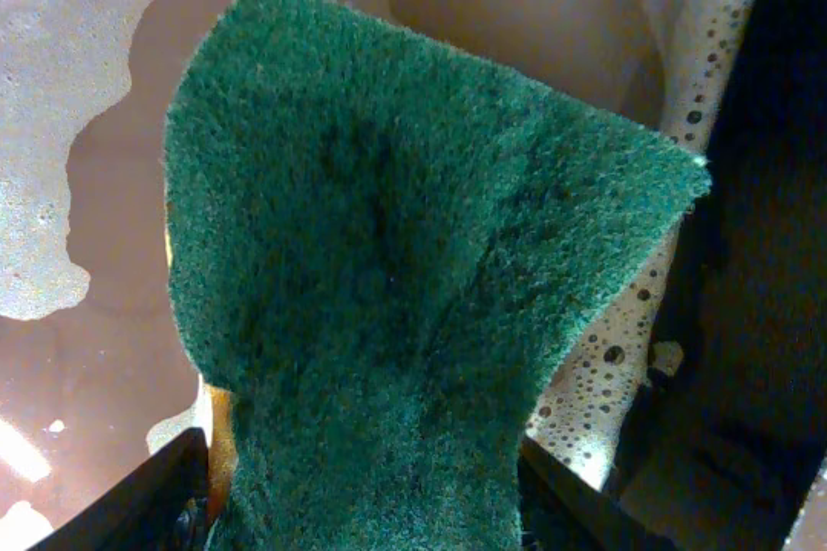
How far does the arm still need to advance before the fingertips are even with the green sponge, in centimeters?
1.0 cm
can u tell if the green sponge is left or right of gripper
right
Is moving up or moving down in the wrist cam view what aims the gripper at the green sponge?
up
